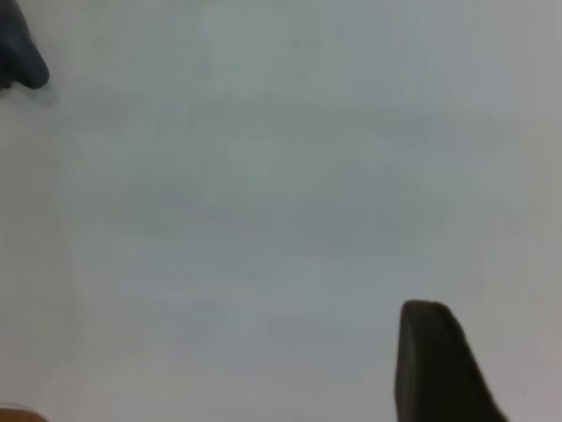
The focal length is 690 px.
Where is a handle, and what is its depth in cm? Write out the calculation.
Position in the image: (11, 40)
Edge pixels: (6, 62), (35, 46)
Span in pixels = sqrt((35 - 6)^2 + (62 - 46)^2) = 33 px
Real span ≈ 2.4 cm
Distance = focal length * real span / span in pixels = 690 * 2.4 / 33 = 50.2 cm
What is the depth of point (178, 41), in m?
0.572
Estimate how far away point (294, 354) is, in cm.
45.4
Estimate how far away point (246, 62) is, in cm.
56.3
